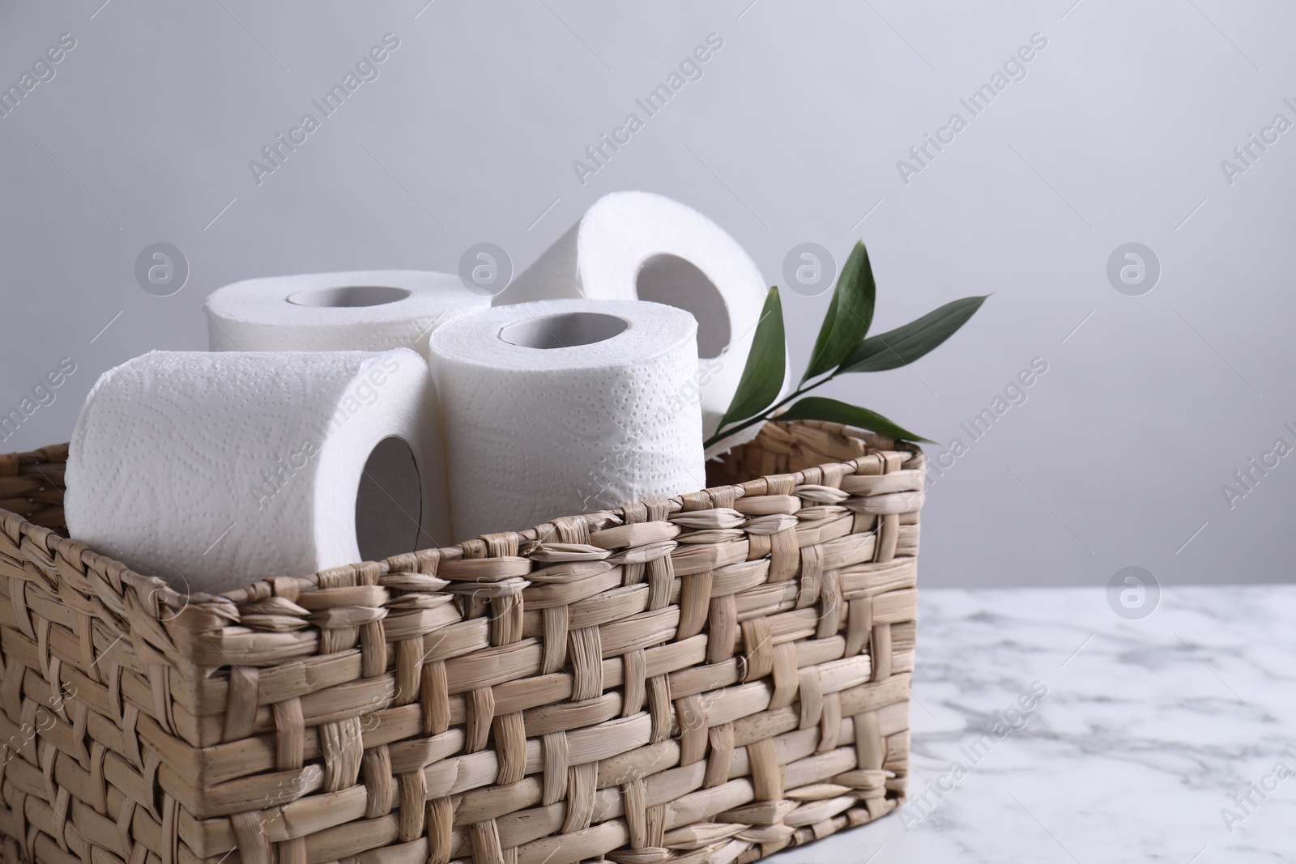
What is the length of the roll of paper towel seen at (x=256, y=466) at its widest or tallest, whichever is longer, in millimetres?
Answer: 113 millimetres
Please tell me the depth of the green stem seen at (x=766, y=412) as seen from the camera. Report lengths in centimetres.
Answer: 62.8 centimetres
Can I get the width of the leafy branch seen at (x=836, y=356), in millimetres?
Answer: 73 millimetres
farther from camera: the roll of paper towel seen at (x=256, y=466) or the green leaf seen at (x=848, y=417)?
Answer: the green leaf
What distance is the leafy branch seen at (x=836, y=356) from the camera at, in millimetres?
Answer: 644 millimetres
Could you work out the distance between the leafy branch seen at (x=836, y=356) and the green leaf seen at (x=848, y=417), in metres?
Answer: 0.030 metres
